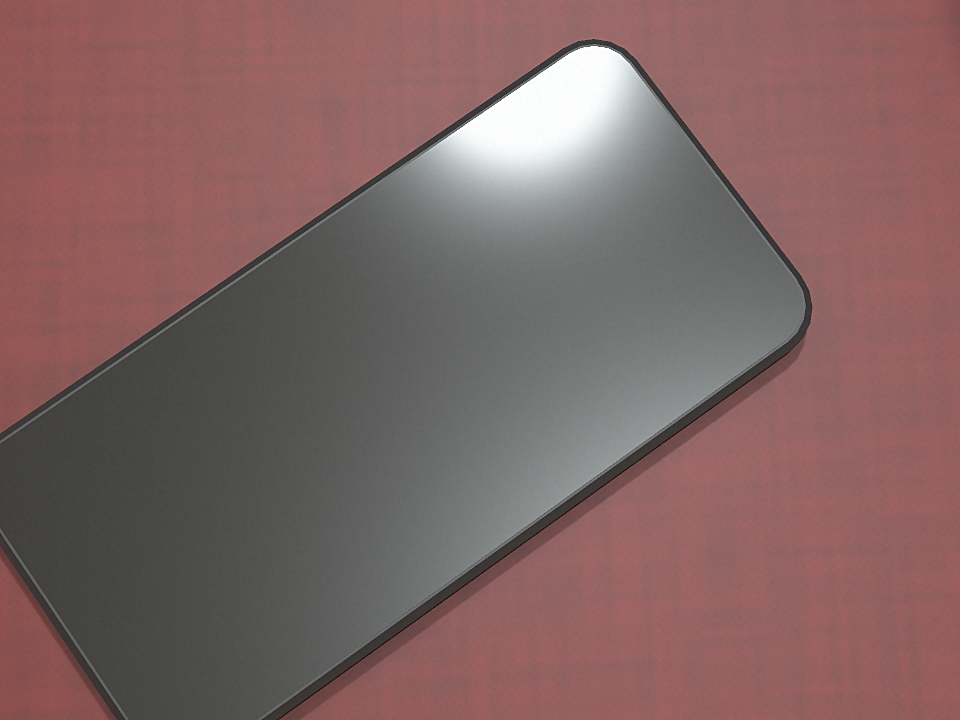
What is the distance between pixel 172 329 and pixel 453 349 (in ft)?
0.169

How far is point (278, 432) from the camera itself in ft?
1.112

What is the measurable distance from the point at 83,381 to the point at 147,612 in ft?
0.144

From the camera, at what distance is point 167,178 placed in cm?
35.6

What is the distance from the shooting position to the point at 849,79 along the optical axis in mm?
360

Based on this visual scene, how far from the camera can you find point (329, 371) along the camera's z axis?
34.1 centimetres

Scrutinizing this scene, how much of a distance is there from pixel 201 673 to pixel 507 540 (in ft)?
0.194

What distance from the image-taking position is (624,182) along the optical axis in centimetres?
34.8

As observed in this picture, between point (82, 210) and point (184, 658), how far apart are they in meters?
0.087

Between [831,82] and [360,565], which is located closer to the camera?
[360,565]

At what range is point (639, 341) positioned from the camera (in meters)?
0.342

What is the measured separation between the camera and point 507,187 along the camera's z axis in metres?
0.347

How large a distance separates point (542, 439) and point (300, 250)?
57mm

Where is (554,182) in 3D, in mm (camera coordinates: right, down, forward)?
(14, -33, 348)

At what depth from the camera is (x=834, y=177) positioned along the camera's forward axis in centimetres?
35.7

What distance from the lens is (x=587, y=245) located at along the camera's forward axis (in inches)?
13.61

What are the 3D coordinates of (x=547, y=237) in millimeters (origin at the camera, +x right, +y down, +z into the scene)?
(12, -23, 346)

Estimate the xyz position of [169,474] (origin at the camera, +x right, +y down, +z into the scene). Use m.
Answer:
(-0.056, 0.021, 0.337)

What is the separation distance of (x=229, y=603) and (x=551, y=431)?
65 mm
